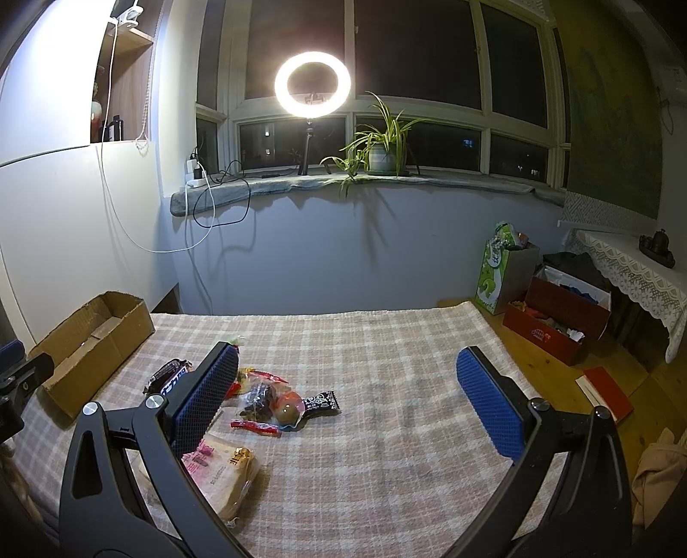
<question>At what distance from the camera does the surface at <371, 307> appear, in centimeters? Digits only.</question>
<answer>93.0</answer>
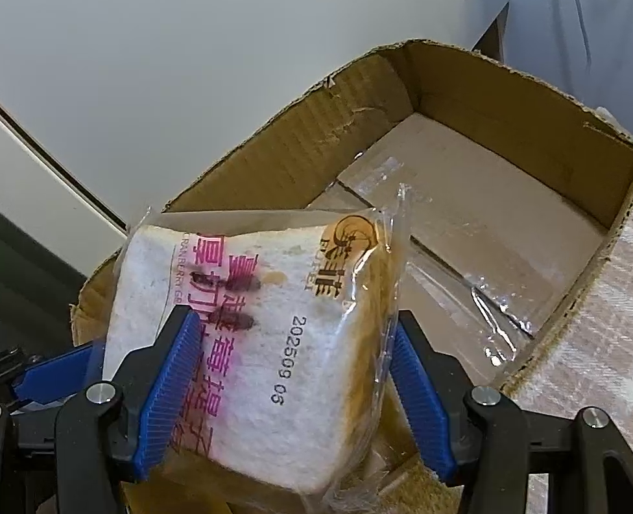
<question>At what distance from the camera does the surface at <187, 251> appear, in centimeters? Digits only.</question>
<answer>12.8</answer>
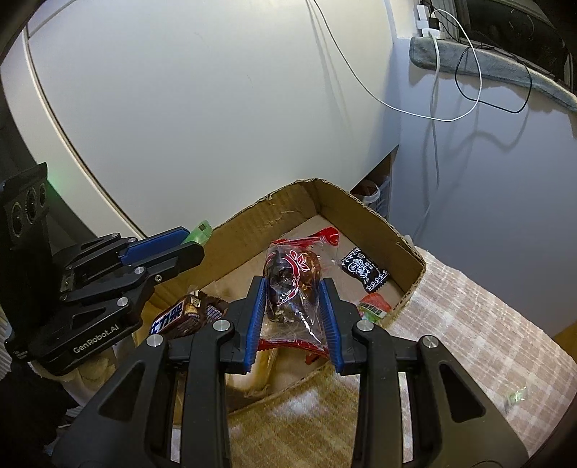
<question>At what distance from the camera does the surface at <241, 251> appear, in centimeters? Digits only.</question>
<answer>25.6</answer>
